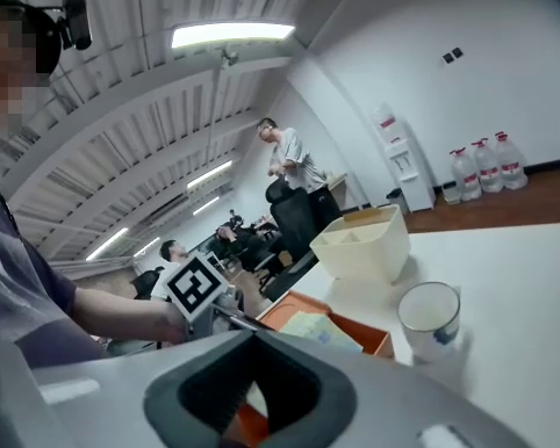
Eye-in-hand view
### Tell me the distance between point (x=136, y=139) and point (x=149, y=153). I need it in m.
0.50 m

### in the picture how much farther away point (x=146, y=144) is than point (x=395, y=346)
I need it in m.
2.07 m

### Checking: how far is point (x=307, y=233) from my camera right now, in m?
1.27 m

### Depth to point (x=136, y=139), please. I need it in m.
2.04 m

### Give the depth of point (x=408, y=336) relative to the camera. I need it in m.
0.16 m

